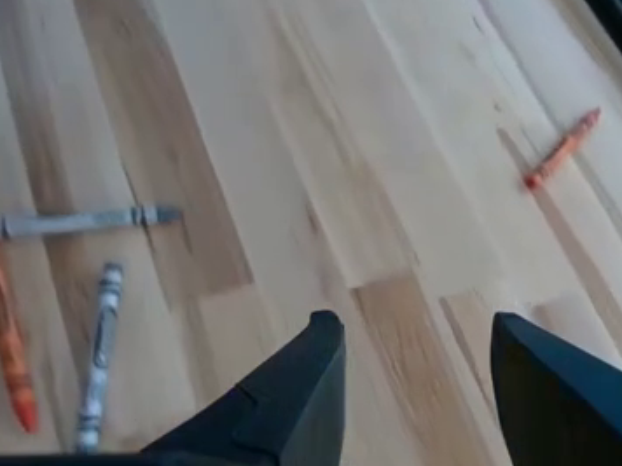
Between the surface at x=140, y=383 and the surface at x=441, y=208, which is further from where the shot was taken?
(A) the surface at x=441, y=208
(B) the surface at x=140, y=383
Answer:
A
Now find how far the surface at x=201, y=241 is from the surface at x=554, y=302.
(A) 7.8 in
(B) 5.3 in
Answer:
A
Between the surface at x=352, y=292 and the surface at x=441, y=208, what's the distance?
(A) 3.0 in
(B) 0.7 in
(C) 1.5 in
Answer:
A
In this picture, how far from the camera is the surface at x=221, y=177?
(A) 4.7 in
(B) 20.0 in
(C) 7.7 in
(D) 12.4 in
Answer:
D
